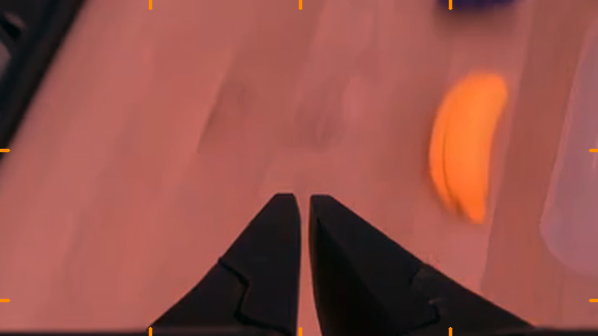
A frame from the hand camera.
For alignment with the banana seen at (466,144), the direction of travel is right.
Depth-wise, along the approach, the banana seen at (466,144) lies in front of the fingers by 19 centimeters.
